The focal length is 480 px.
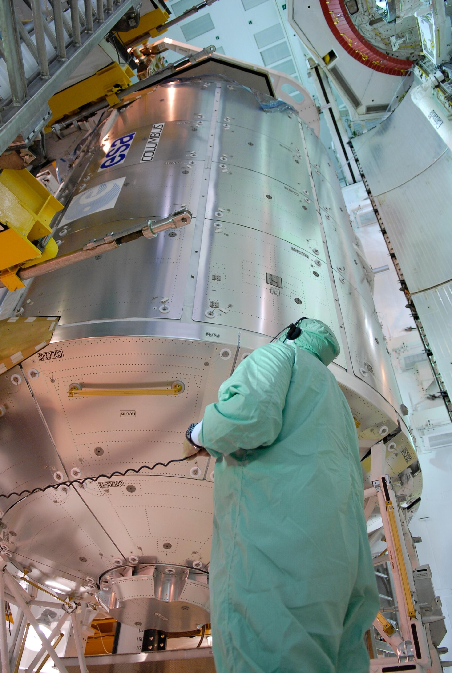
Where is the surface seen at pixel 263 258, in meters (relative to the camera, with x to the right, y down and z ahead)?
(0.29, -0.61, 3.75)

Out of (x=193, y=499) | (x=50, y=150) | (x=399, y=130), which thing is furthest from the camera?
(x=399, y=130)

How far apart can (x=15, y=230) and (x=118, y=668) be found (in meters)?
3.72

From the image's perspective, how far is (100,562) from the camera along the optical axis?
3.61 metres

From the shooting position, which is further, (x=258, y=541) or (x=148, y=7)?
(x=148, y=7)

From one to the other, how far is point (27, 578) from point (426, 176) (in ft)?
25.6

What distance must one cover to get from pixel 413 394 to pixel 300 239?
5.52m

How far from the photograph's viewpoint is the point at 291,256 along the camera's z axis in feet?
12.9

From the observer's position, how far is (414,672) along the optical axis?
9.95 feet

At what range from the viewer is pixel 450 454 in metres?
7.55

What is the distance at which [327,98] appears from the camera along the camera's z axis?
9.02 m

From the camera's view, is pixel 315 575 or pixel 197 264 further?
pixel 197 264

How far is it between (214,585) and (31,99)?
121 inches

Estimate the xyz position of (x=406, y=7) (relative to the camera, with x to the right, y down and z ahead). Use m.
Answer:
(2.66, -4.85, 7.13)

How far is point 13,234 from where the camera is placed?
3279mm

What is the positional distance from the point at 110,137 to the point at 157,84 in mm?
1072

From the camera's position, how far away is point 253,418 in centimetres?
199

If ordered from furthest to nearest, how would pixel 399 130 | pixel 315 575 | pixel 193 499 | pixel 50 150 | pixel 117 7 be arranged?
pixel 399 130 → pixel 50 150 → pixel 117 7 → pixel 193 499 → pixel 315 575

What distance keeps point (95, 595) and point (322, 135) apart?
12.0 metres

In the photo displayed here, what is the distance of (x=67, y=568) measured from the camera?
3750 mm

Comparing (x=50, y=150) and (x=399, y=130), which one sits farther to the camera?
(x=399, y=130)

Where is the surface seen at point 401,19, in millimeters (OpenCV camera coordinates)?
(2886, -5226, 7977)

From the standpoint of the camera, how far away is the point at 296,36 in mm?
11148
